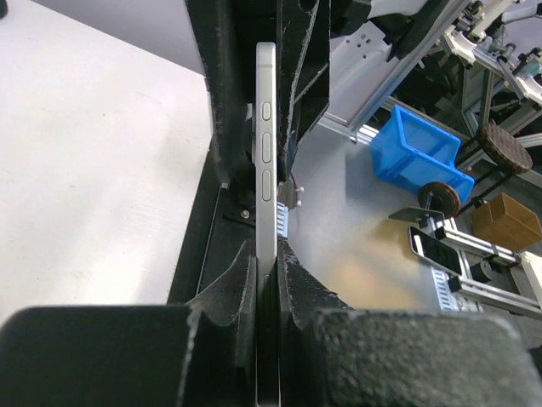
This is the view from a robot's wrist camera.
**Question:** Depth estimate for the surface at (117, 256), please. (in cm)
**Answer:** 43.4 centimetres

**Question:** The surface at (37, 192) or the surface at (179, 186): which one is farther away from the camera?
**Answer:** The surface at (179, 186)

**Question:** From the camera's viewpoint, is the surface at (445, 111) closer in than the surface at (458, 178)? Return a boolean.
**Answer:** False

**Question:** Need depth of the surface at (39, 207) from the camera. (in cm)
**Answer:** 42.5 centimetres

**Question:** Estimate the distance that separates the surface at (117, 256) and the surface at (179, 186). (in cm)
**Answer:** 15.1 centimetres

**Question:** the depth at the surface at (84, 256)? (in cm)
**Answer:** 41.6 centimetres

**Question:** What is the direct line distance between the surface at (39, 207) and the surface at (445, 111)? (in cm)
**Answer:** 301.8 centimetres

